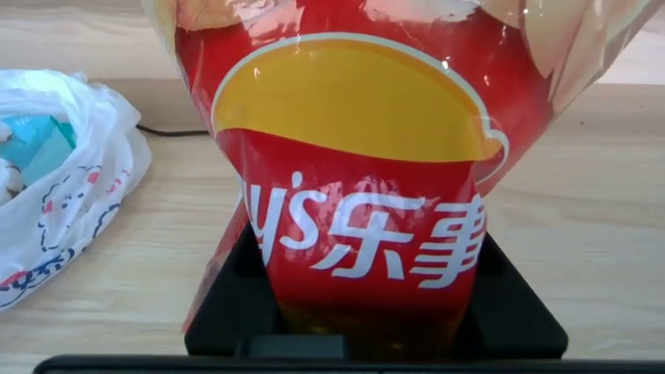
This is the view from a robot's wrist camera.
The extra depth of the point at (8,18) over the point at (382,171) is 39.0 cm.
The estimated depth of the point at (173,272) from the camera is 27.0 cm.
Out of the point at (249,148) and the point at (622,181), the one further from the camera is the point at (622,181).
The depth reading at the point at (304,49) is 5.7 cm.
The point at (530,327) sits 6.9 cm from the camera.
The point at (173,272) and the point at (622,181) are 46.3 cm apart.
